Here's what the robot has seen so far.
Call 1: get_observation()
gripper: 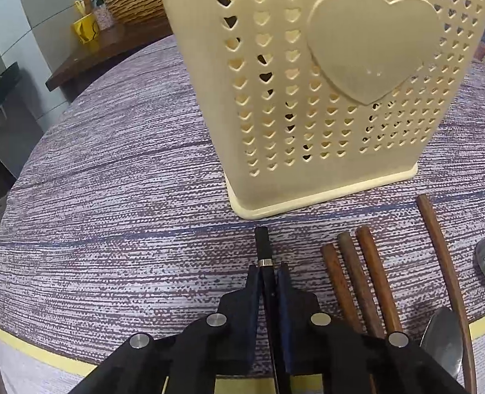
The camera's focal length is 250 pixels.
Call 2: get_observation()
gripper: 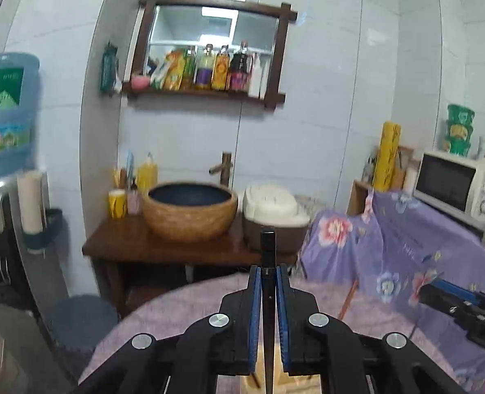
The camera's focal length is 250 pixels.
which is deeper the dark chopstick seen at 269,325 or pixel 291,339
The dark chopstick seen at 269,325.
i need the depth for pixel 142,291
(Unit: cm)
Approx. 94.1 centimeters.
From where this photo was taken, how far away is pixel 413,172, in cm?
Approx. 100.6 centimeters.
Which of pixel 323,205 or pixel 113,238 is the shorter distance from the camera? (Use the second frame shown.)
Pixel 113,238.
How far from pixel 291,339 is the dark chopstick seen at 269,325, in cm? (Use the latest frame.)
Approx. 5.1 centimeters.
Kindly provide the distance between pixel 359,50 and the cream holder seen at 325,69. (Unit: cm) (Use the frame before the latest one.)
Approx. 1.4 centimeters.
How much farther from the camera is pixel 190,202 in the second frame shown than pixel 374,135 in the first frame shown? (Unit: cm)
98.2 centimeters.
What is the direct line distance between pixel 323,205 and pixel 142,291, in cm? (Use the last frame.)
Approx. 92.5 centimeters.
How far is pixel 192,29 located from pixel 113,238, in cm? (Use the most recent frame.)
Approx. 99.7 centimeters.
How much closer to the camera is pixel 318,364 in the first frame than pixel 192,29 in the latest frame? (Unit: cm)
94.3 centimeters.
